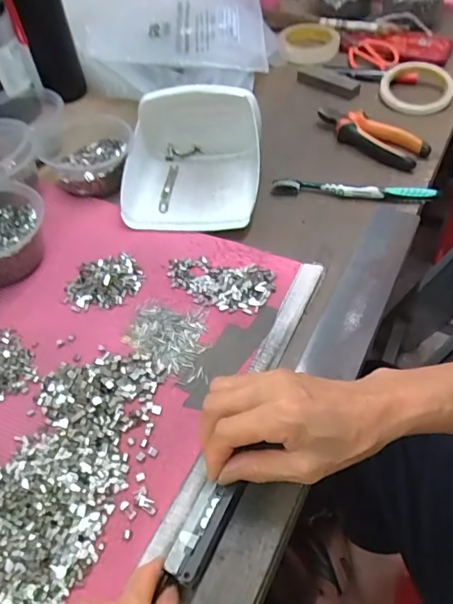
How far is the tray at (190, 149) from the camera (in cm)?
54.8
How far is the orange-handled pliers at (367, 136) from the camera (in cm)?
61.9
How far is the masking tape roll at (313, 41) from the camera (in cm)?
78.7
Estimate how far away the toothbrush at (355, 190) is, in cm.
56.5
